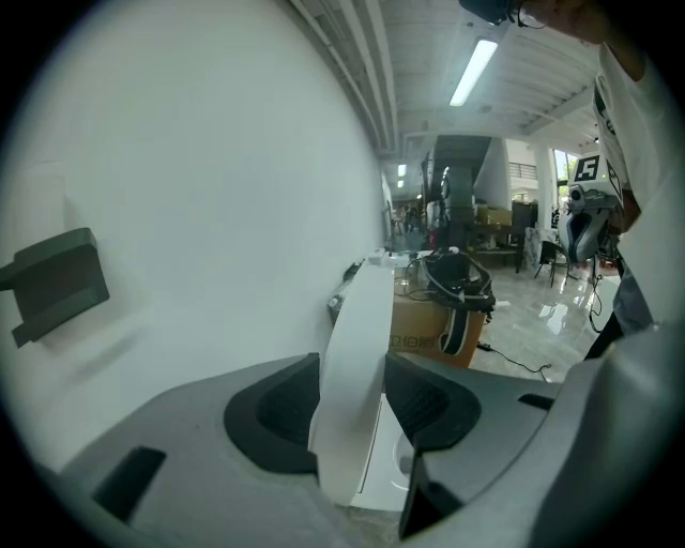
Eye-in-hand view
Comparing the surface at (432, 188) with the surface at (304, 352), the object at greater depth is the surface at (432, 188).
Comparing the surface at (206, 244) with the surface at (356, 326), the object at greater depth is the surface at (206, 244).
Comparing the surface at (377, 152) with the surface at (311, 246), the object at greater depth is the surface at (377, 152).
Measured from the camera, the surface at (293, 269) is 591 millimeters away.
